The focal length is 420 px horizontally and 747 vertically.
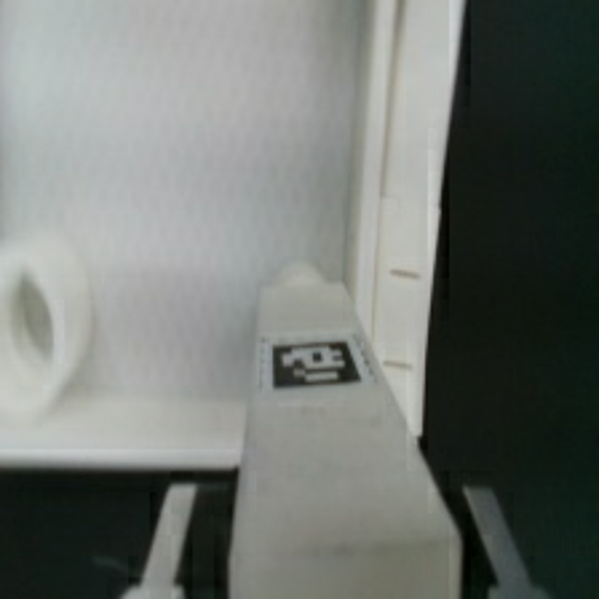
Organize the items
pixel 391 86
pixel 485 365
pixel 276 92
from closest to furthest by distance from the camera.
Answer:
pixel 391 86 < pixel 276 92 < pixel 485 365

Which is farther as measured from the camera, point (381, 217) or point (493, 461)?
point (493, 461)

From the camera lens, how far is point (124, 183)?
171mm

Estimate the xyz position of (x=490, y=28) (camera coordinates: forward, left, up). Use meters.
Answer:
(0.176, -0.078, 0.062)

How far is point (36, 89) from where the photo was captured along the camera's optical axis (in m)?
0.165

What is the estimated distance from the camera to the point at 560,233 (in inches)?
7.38

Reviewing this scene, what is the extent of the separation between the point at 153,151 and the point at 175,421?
63 millimetres

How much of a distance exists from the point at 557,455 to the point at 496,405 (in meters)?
0.034

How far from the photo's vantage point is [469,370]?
0.626ft

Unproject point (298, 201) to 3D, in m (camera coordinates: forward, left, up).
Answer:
(0.176, 0.002, 0.022)

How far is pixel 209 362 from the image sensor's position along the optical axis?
180 mm

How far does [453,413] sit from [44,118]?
185 millimetres

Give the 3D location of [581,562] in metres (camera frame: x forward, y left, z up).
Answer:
(0.205, -0.135, -0.073)

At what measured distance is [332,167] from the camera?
17.6 cm

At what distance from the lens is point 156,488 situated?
0.613 ft

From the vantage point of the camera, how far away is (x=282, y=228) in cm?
17.7

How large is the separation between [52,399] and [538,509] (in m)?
0.213

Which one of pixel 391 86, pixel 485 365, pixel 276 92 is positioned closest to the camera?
pixel 391 86

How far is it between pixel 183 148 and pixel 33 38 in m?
0.060

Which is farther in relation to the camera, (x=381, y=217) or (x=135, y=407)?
(x=135, y=407)

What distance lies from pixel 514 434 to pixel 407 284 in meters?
0.080

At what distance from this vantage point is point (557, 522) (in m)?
0.202

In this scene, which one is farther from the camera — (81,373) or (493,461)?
(493,461)
